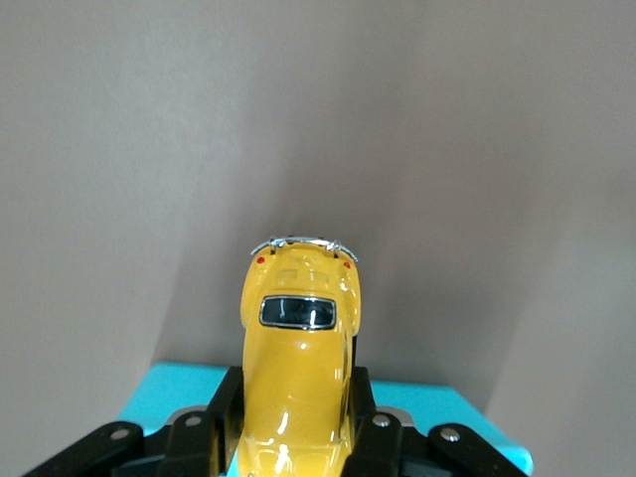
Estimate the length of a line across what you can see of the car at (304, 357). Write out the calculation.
Physical span: about 4.0 cm
Opposite edges: (243, 356), (353, 358)
Apparent span = sqrt((353 - 243)^2 + (358 - 356)^2) = 110 px
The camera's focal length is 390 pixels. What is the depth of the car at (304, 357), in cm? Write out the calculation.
Depth = focal length * physical span / apparent span = 390 * 4.0 / 110 = 14.2 cm
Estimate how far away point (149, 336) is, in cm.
31.9
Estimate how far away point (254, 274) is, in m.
0.150
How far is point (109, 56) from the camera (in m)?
0.271
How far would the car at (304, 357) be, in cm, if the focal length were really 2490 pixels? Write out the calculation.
Depth = focal length * physical span / apparent span = 2490 * 4.0 / 110 = 90.5 cm
